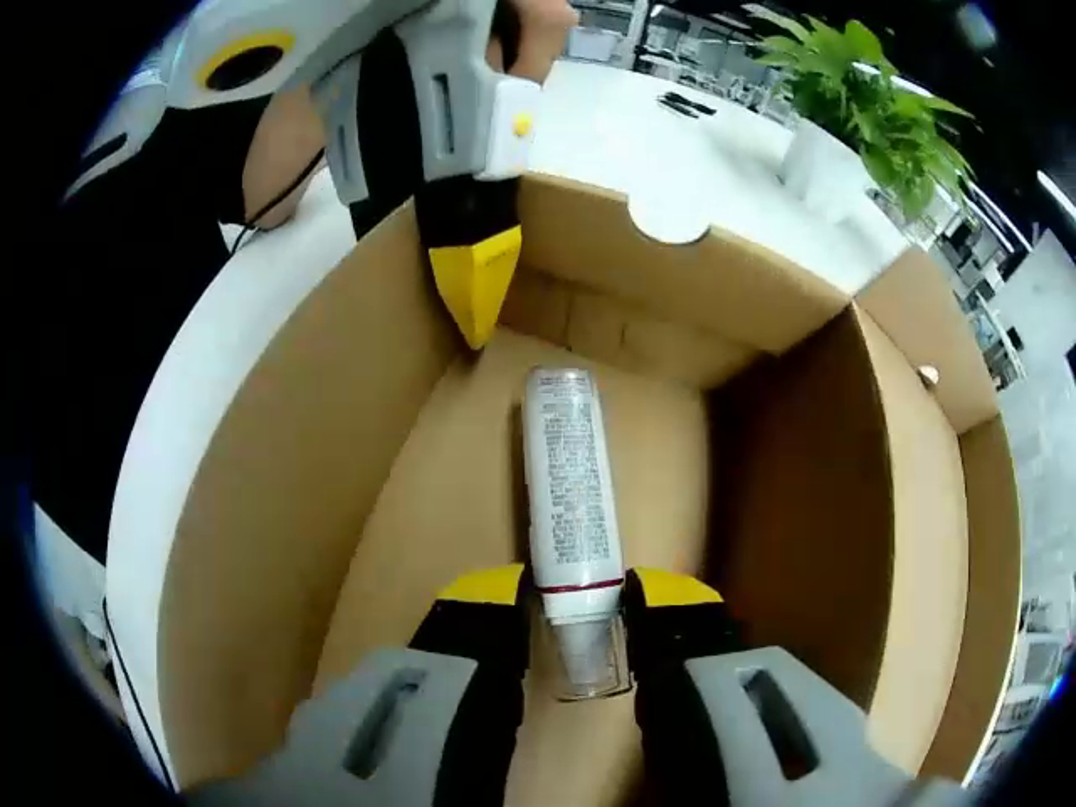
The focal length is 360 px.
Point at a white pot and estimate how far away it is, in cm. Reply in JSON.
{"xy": [812, 172], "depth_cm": 32.2}
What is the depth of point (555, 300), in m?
0.152
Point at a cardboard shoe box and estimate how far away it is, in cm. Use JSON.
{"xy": [794, 471], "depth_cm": 11.7}
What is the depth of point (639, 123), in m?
0.418
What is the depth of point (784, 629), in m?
0.089
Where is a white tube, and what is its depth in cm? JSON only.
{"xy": [577, 562], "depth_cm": 10.9}
